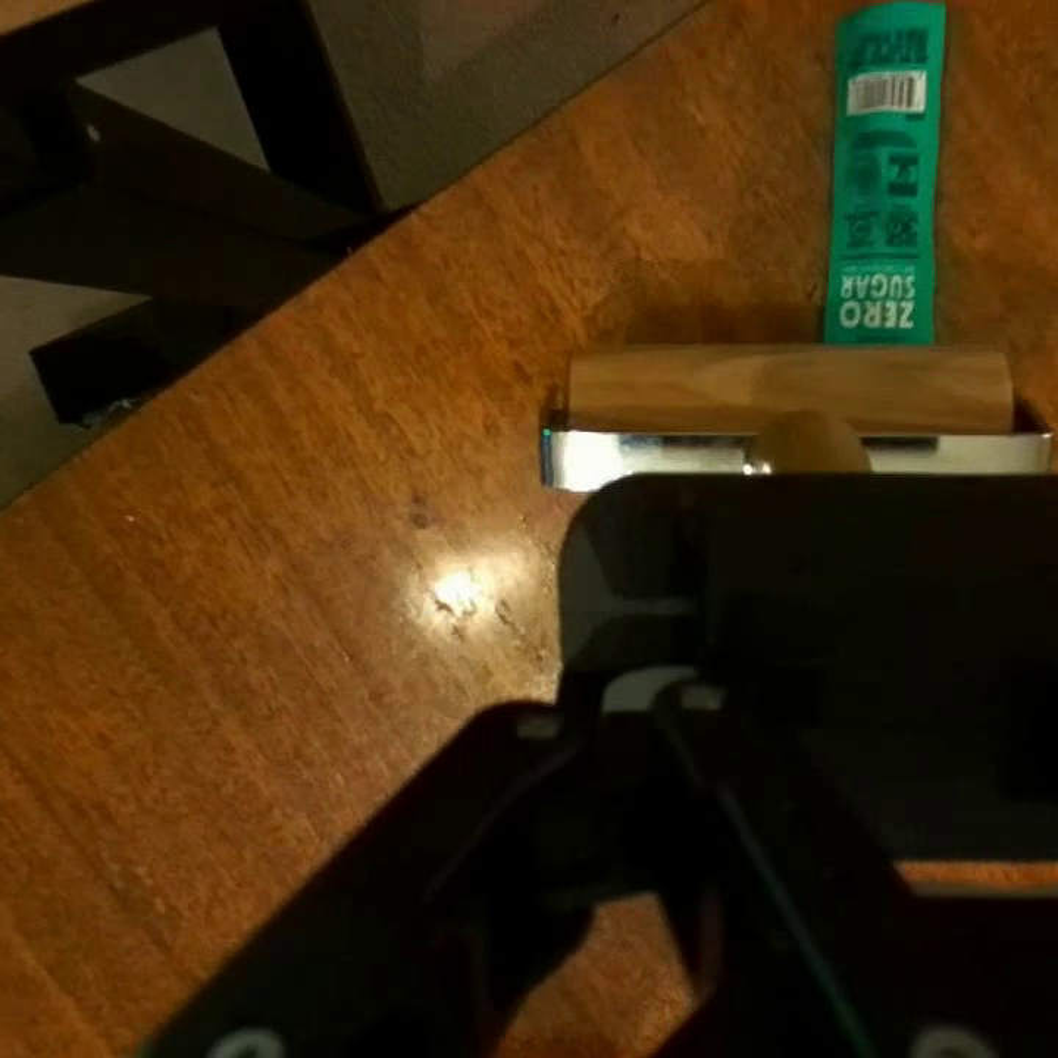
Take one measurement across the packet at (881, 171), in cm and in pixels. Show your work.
Physical size ≈ 3.1 cm
Endpoints: (832, 170), (938, 174)
Size in the image = √((938 - 832)² + (174 - 170)²) = 106 px
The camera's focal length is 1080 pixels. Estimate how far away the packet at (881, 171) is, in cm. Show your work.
Distance = focal length × physical size / size in the image = 1080 × 3.1 / 106 = 31.6 cm
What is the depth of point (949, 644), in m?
0.14
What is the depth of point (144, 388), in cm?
100.5
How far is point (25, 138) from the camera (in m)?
0.45
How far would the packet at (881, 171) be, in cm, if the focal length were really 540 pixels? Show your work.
Distance = focal length × physical size / size in the image = 540 × 3.1 / 106 = 15.8 cm
